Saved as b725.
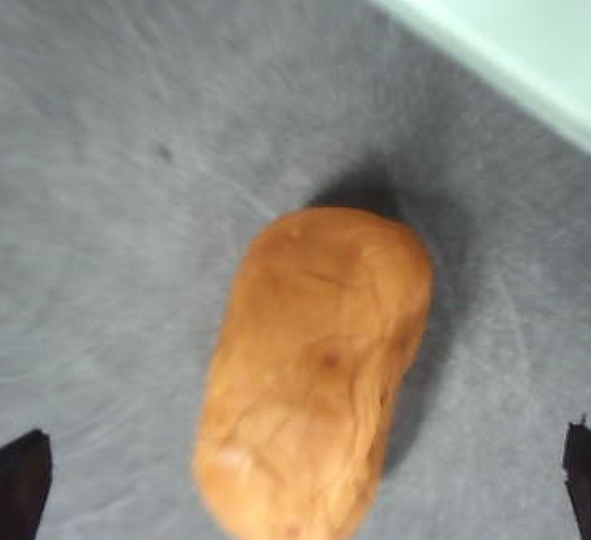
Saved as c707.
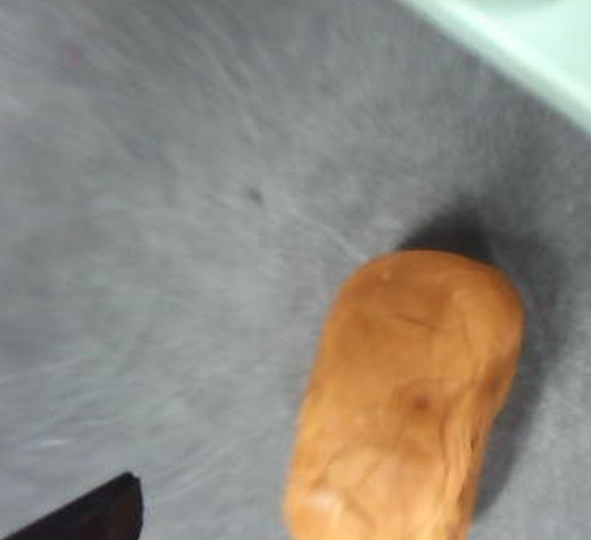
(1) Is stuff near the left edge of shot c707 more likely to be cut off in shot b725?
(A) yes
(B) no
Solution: A
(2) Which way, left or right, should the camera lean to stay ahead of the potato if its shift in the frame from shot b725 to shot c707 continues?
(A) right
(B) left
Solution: A
